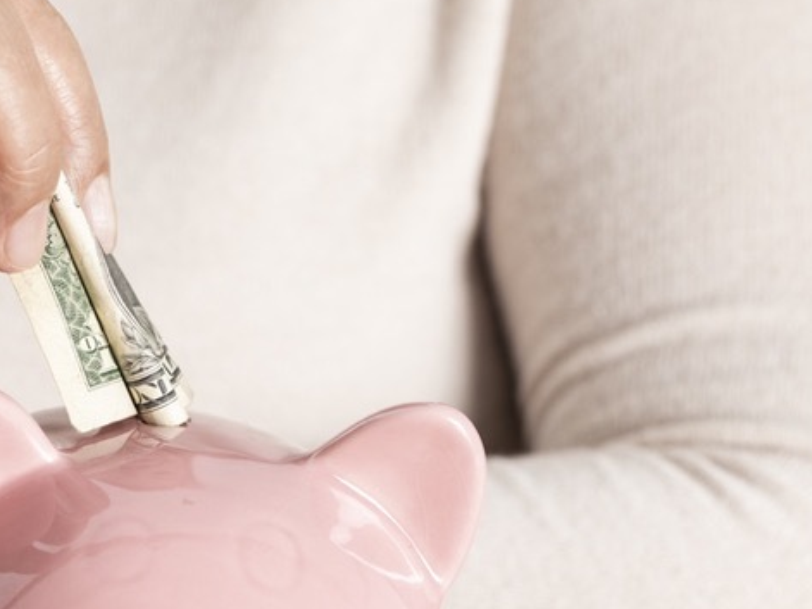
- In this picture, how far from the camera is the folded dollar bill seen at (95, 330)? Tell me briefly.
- About 576 mm.
